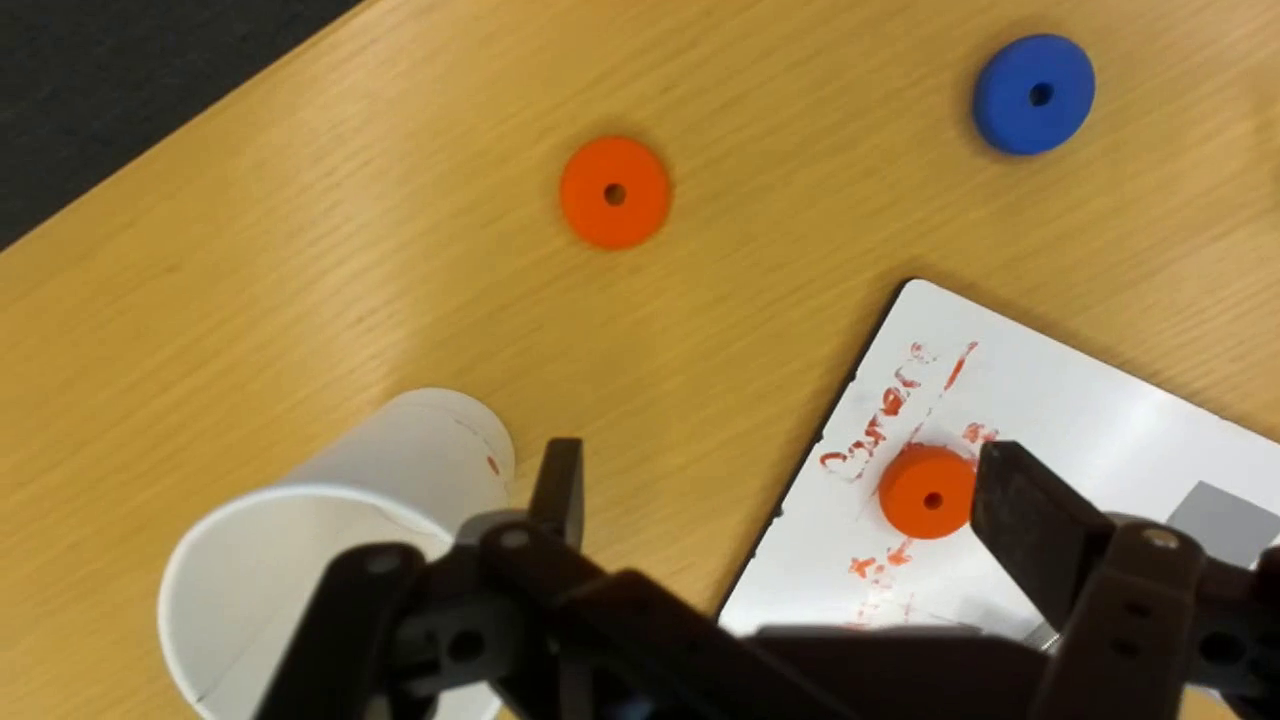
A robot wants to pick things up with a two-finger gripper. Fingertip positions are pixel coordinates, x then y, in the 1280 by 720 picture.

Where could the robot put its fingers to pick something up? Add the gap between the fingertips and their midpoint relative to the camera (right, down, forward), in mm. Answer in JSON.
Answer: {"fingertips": [[531, 179], [703, 206]], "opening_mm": 61, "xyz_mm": [-9, -60, 257]}

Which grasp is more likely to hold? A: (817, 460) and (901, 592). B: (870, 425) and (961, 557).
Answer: B

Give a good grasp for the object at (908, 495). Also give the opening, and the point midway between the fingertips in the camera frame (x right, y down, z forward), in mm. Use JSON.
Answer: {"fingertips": [[850, 490], [975, 487]], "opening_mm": 49, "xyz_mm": [106, 49, 288]}

